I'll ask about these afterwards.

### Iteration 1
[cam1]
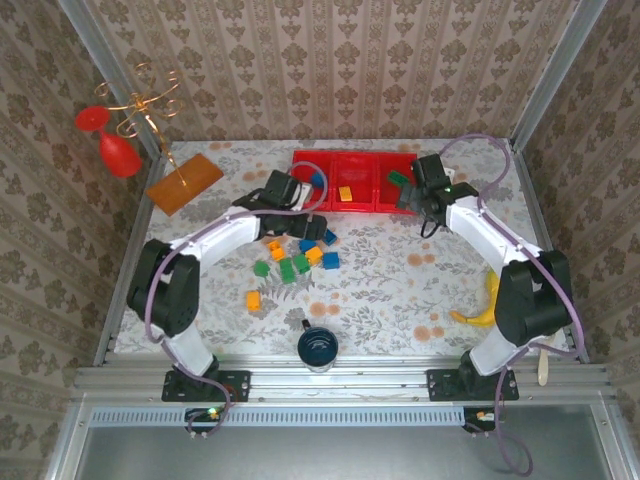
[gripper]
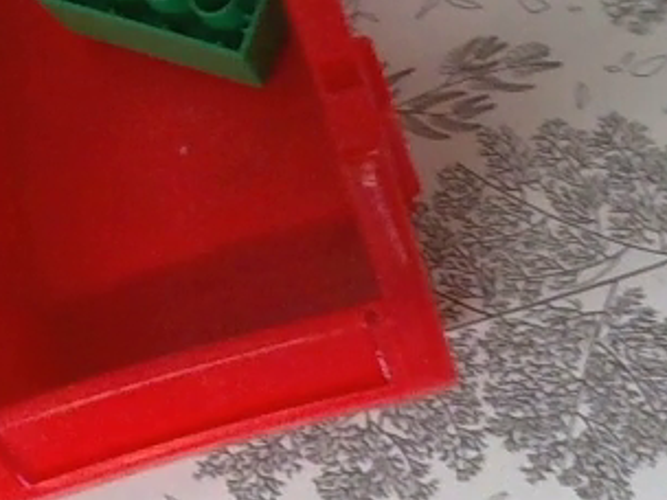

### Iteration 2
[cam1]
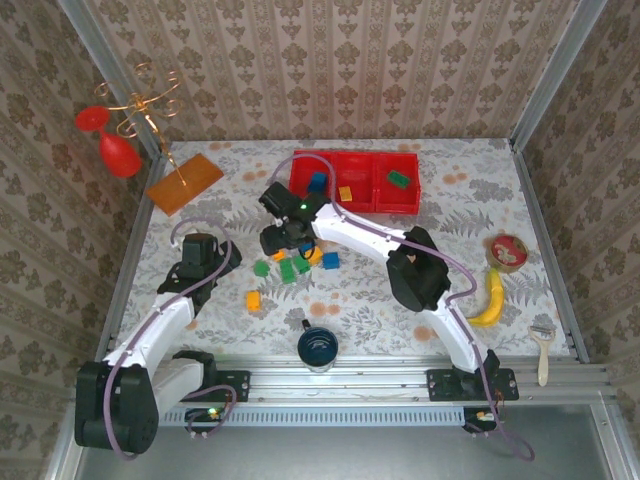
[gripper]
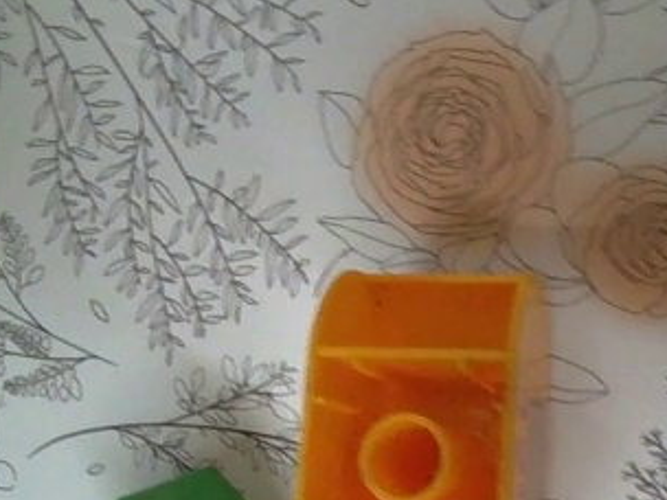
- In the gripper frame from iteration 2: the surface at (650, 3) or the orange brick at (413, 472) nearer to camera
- the orange brick at (413, 472)
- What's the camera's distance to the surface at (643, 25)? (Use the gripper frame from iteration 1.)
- about 9.5 inches
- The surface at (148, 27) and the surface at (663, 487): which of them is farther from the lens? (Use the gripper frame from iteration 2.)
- the surface at (148, 27)
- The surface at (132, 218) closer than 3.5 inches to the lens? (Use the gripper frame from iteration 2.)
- no
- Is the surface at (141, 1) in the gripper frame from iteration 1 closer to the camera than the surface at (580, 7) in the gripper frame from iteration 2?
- no
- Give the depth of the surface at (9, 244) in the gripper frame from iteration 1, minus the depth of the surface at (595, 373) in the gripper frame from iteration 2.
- 3.9 inches
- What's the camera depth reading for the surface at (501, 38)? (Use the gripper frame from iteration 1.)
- about 9.8 inches
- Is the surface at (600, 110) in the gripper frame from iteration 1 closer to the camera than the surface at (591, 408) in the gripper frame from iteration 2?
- no
